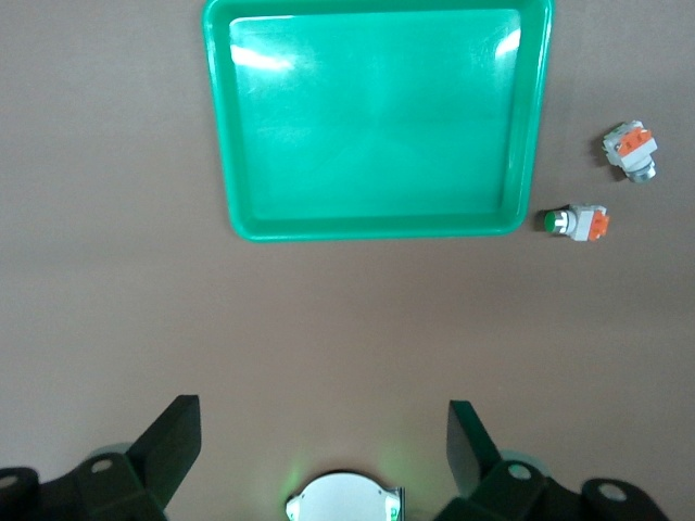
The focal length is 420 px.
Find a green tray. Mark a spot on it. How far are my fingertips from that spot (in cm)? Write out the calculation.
Where the fingertips would meet: at (324, 424), depth: about 16.4 cm
Green tray: at (377, 118), depth: about 45.6 cm
Forward = object depth - fingertip depth = 45.6 - 16.4 = 29.2 cm
Right of the fingertips: about 3.9 cm
Down from the fingertips: about -22.1 cm
Total distance = sqrt(forward^2 + right^2 + down^2) = sqrt(29.2^2 + 3.9^2 + (-22.1)^2) = 36.8 cm
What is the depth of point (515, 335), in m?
0.574
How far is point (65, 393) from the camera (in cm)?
60.3
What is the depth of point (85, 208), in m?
0.493
